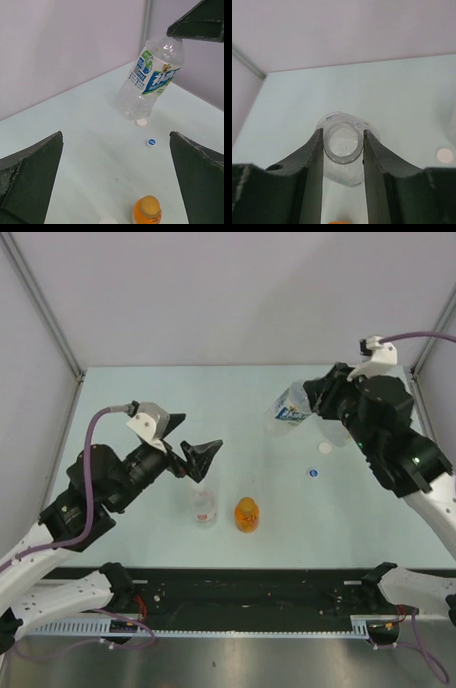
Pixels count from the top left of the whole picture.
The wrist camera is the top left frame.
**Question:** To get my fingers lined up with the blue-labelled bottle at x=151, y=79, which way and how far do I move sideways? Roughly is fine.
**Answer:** 6 cm right.

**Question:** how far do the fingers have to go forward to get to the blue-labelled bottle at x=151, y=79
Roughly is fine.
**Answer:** About 16 cm.

